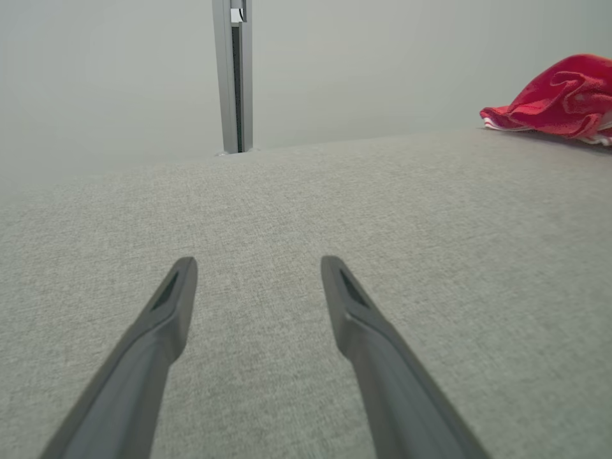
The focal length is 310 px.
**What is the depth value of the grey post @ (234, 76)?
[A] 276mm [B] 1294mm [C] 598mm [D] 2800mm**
[C]

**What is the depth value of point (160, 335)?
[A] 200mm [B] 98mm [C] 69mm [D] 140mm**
[C]

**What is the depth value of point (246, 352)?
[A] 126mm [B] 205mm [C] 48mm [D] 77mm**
[A]

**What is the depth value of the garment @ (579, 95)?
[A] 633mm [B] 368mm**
[B]

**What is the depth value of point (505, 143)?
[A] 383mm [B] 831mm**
[A]

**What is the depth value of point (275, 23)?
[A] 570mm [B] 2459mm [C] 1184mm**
[A]

